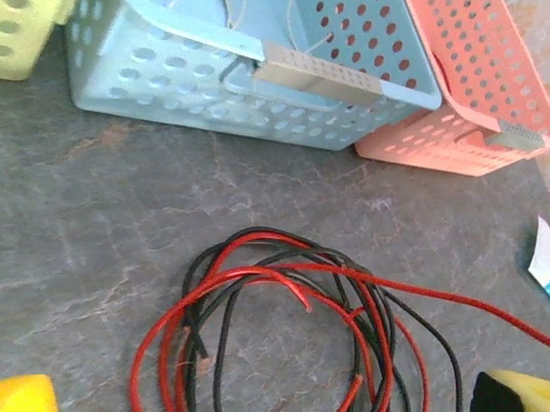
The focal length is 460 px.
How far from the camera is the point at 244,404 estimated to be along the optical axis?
0.219 m

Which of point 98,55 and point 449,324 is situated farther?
point 449,324

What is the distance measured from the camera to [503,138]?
34.0cm

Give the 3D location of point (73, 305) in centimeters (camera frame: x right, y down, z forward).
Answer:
(-8.5, 4.2, 18.9)

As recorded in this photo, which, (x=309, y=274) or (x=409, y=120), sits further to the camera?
(x=409, y=120)

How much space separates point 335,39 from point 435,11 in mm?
232

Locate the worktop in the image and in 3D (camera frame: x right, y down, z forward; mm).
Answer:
[2, 236], at (-111, 12, 183)

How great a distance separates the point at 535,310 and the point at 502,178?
0.486 ft

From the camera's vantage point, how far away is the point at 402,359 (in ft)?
0.987

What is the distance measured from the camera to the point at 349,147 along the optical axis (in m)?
0.358

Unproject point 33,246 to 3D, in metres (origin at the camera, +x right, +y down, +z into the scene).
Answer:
(-0.101, 0.017, 0.189)

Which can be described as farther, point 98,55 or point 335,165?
point 335,165

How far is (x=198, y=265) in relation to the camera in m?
0.227

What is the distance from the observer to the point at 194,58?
0.201 meters

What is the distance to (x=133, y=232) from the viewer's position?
0.220m

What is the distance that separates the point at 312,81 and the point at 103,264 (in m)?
0.128

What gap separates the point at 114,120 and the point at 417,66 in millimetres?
190

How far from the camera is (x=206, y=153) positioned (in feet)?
0.879
